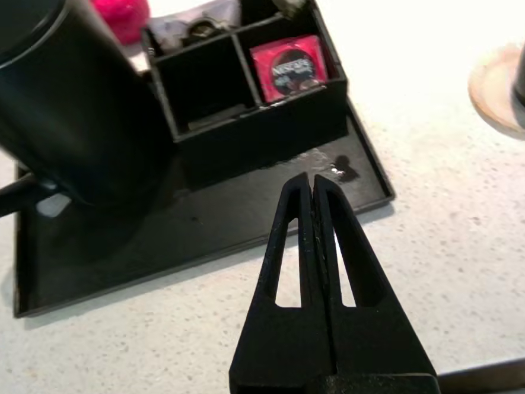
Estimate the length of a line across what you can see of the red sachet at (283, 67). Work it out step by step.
Actual span ≈ 6.2 cm
Edge pixels: (259, 75), (322, 56)
Apparent span = √((322 - 259)² + (75 - 56)²) = 66 px
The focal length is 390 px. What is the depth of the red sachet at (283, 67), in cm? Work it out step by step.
Distance = focal length · actual span / apparent span = 390 · 6.2 / 66 = 36.6 cm
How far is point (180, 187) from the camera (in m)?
0.385
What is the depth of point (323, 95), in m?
0.337
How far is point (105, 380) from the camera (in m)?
0.332
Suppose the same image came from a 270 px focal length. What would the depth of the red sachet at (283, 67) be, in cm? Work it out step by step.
Distance = focal length · actual span / apparent span = 270 · 6.2 / 66 = 25.4 cm
